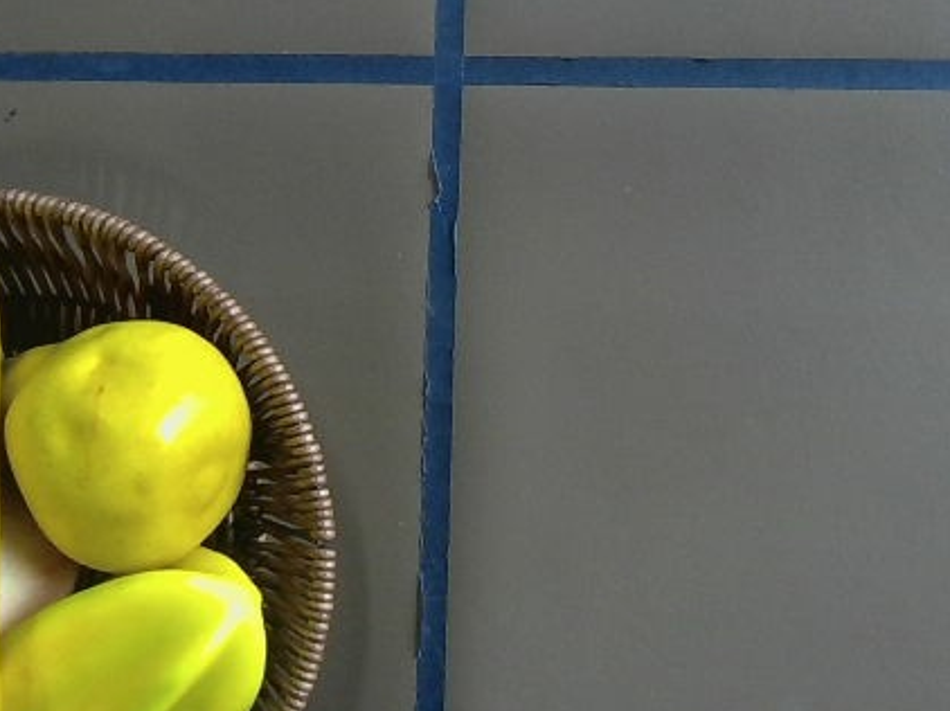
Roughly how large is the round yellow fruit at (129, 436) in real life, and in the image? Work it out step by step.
Real size ≈ 7.3 cm
Edge pixels: (93, 327), (172, 562)
Size in the image = √((172 - 93)² + (562 - 327)²) = 248 px
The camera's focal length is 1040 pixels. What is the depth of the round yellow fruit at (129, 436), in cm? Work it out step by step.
Depth = focal length · real size / size in the image = 1040 · 7.3 / 248 = 30.6 cm
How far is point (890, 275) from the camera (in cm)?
34.9
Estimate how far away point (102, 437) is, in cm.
28.5
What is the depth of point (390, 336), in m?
0.36
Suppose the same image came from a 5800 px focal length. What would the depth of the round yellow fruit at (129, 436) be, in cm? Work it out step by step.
Depth = focal length · real size / size in the image = 5800 · 7.3 / 248 = 170.7 cm
